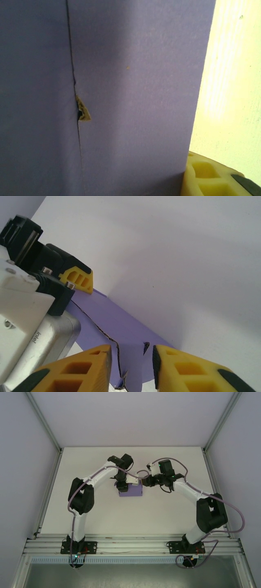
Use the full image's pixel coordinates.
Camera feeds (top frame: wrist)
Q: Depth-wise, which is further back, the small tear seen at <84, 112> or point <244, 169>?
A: Point <244, 169>
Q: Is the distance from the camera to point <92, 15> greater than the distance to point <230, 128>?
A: No
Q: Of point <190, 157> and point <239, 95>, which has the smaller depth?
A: Point <190, 157>
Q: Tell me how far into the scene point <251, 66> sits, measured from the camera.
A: About 153 millimeters
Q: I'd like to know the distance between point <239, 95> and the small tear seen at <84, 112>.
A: About 167 millimeters
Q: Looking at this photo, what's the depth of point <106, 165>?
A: About 61 millimeters
